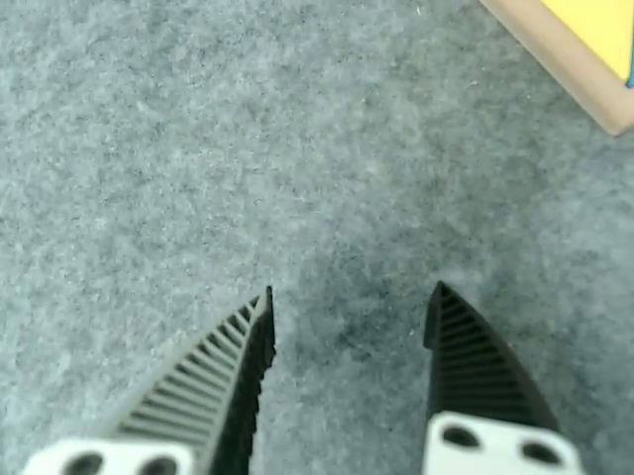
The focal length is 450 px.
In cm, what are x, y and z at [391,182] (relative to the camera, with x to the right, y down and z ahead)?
(2.8, -2.0, 16.4)

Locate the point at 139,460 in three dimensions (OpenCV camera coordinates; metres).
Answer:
(-0.027, 0.034, 0.070)

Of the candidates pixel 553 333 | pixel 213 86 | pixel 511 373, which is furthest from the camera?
pixel 213 86

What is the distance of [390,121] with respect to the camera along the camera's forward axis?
170 mm

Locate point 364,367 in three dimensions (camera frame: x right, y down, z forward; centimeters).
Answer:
(1.6, 4.3, 15.0)

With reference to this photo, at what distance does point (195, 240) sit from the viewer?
0.170 metres

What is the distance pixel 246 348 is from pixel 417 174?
0.095m

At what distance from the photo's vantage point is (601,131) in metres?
0.157

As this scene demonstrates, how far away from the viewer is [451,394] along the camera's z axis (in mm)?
86

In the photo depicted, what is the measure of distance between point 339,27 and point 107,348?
154 millimetres

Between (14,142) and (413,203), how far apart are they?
0.170 meters

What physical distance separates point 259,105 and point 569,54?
11.4cm

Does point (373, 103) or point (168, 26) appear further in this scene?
point (168, 26)

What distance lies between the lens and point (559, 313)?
145 millimetres

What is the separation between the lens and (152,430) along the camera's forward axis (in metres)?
0.079

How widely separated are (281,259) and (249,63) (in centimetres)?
8.4

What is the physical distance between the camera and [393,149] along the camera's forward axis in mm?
167

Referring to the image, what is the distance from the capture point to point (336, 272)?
0.159m

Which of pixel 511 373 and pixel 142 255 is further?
pixel 142 255

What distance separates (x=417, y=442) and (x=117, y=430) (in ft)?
0.319

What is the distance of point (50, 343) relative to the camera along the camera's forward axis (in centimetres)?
16.9

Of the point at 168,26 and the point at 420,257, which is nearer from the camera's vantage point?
the point at 420,257

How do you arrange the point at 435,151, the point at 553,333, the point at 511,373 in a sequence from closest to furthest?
the point at 511,373, the point at 553,333, the point at 435,151
